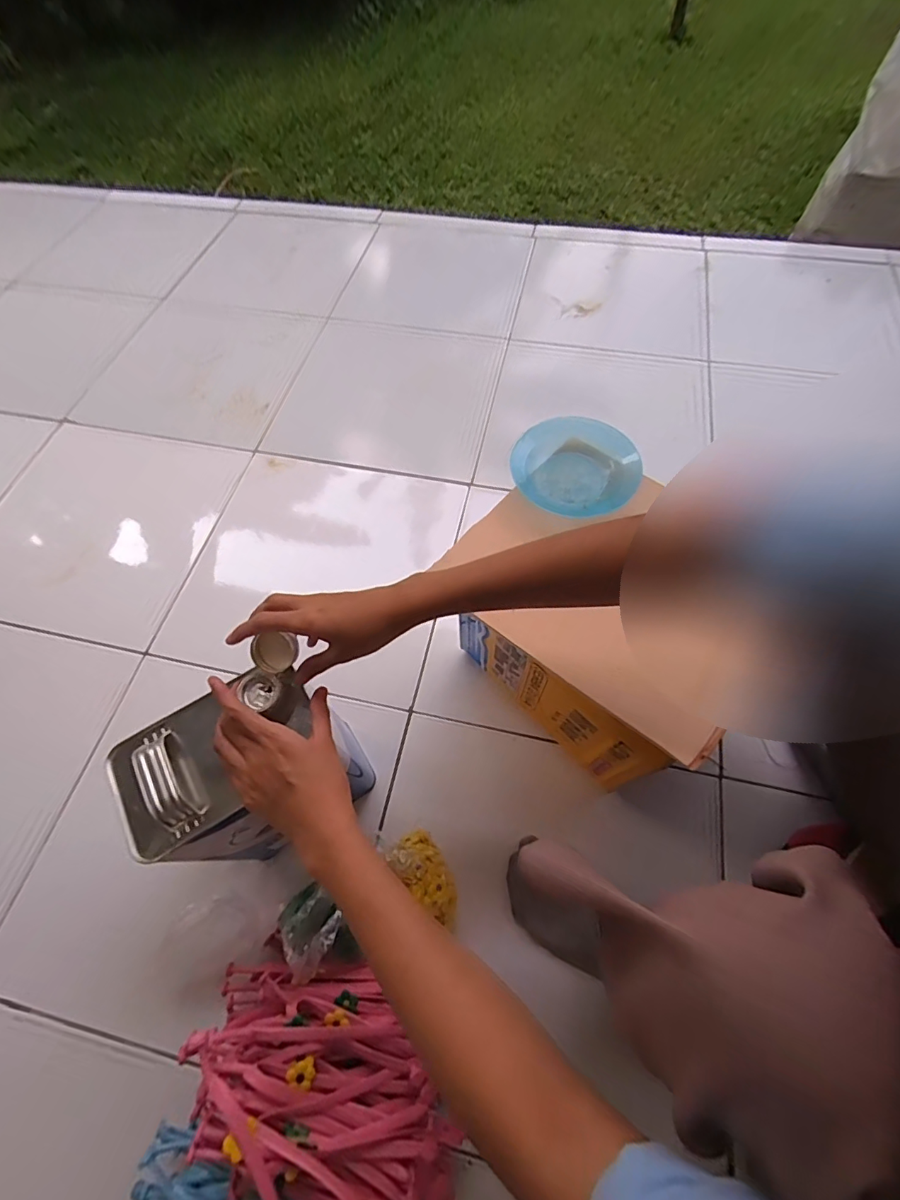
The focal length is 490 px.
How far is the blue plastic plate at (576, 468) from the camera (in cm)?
50.2
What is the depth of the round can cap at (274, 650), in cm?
43.7
